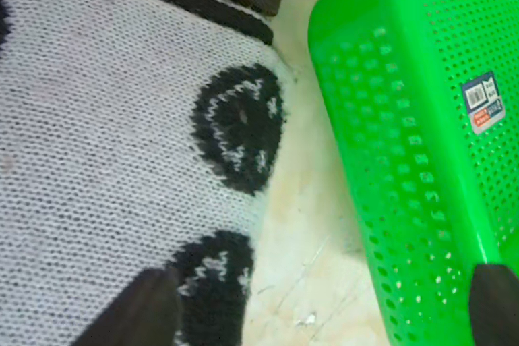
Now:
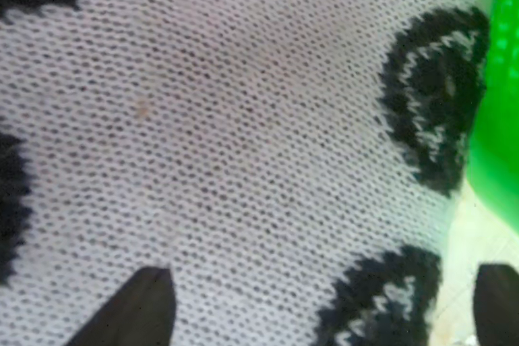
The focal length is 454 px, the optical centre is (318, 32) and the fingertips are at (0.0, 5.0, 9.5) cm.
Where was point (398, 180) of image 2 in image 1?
[210, 187]
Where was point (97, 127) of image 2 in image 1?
out of view
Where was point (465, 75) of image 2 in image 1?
[256, 110]
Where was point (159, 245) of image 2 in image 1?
[28, 261]
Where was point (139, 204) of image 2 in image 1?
[11, 233]
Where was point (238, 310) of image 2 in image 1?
[93, 297]
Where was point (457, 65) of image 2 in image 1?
[248, 103]
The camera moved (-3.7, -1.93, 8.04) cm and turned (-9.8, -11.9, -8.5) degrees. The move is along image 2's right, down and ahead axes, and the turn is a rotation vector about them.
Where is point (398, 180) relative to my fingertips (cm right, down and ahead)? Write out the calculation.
Same point in image 1: (210, 187)
Lens distortion: small
Corrected for the turn = (210, 187) rotated by (9.8, 11.9, 8.5) degrees = (294, 92)
Disparity in x = 294 - 398 = -104 px
Pixels from centre = 294 - 318 = -24 px
Depth = (focal length * move right - pixels from centre * move ahead) / disparity = (454 * (-3.7) - (-24) * 8.04) / (-104) = (-1679.8 - (-192.96)) / (-104) = -1486.84 / (-104) = 14.3 cm
Right of the camera ≈ 2.5 cm
Down from the camera ≈ 4.4 cm
Offset = (right, down, depth) - fingertips = (2.5, 4.4, 14.3) - (0.0, 5.0, 9.5) = (2.5, -0.6, 4.8) cm
Between the fingers? no
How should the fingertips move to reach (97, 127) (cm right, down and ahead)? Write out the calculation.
Same point in image 1: out of view, so can't triangulate
Depth ≈ 12.1 cm
Right of the camera = (x - centre x) * depth / focal length = (97 - 318) * 12.1 / 454 = -5.9 cm
Down from the camera = (y - centre y) * depth / focal length = (127 - 32) * 12.1 / 454 = 2.5 cm
Offset = (right, down, depth) - fingertips = (-5.9, 2.5, 12.1) - (0.0, 5.0, 9.5) = (-5.9, -2.5, 2.6) cm
Between the fingers? no
